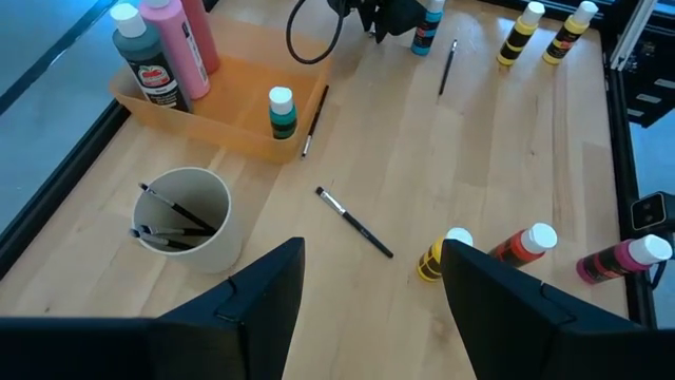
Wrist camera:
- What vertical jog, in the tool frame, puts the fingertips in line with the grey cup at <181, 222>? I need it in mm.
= down by 93
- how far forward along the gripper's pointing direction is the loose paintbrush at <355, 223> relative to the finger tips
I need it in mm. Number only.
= 301
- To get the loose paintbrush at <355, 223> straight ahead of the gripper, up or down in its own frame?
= down
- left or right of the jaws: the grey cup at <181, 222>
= left
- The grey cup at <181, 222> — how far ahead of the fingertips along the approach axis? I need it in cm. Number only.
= 22.4
